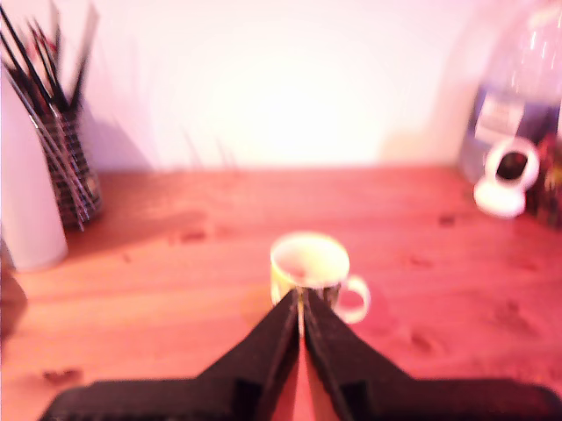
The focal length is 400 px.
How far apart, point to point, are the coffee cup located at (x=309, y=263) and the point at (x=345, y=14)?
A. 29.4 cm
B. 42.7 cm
B.
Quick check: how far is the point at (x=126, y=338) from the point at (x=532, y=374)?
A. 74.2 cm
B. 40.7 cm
B.
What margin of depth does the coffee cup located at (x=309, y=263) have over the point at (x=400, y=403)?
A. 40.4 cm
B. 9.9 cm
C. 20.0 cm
A.
